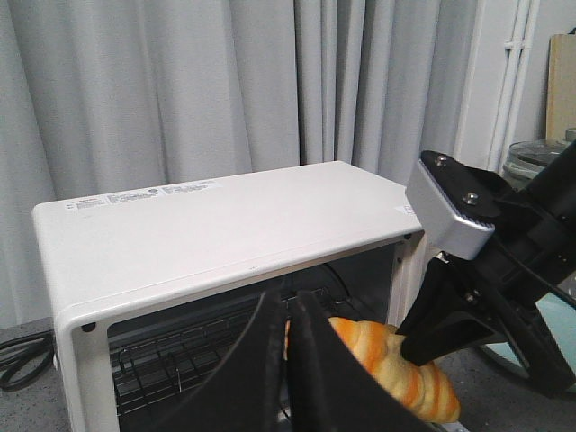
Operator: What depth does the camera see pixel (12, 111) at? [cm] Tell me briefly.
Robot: The camera is separated from pixel (12, 111) by 49.6 cm.
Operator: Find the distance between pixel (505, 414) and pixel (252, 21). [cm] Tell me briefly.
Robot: The 3D distance between pixel (505, 414) and pixel (252, 21) comes to 57.7 cm.
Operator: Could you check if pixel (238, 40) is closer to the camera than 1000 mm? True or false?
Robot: True.
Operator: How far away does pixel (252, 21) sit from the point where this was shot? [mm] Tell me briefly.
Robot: The camera sees pixel (252, 21) at a depth of 645 mm.
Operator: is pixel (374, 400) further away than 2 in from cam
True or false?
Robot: True.
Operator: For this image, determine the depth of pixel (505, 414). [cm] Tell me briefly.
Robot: Relative to the camera, pixel (505, 414) sits at a depth of 44.4 cm.
